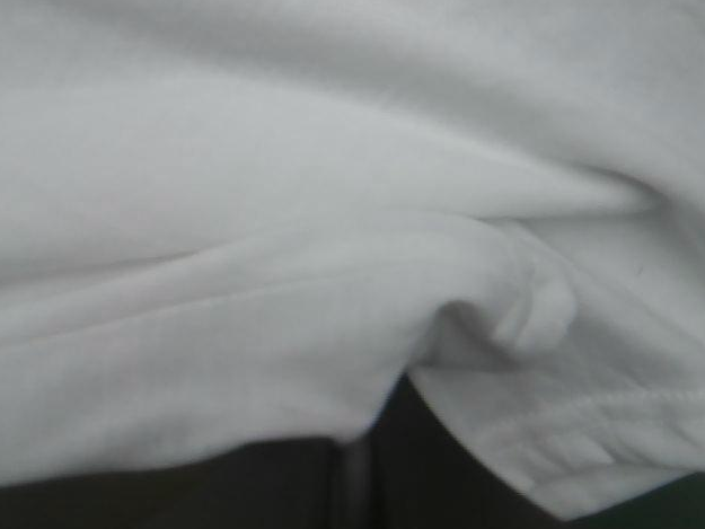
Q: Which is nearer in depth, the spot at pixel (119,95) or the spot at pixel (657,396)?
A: The spot at pixel (119,95), I think.
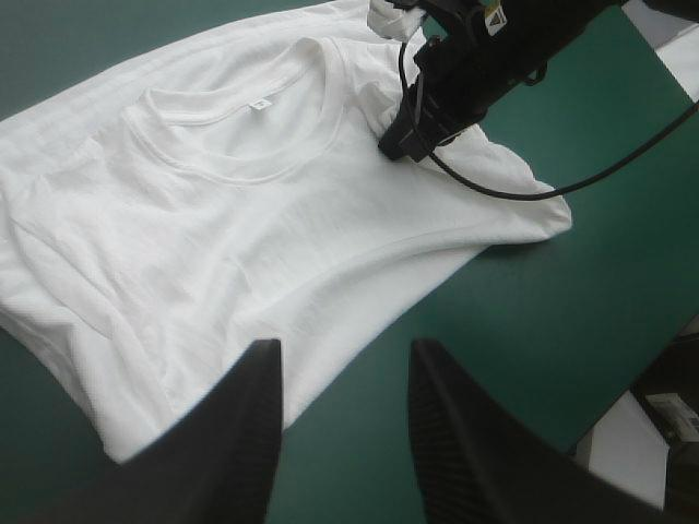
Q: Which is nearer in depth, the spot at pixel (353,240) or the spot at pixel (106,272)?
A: The spot at pixel (106,272), I think.
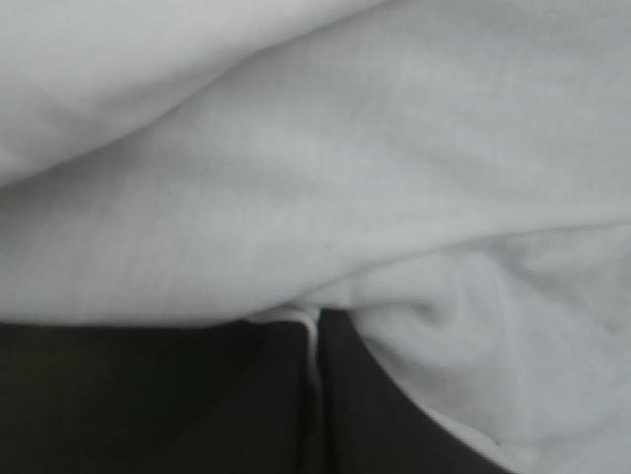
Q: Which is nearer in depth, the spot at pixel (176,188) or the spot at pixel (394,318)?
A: The spot at pixel (176,188), I think.
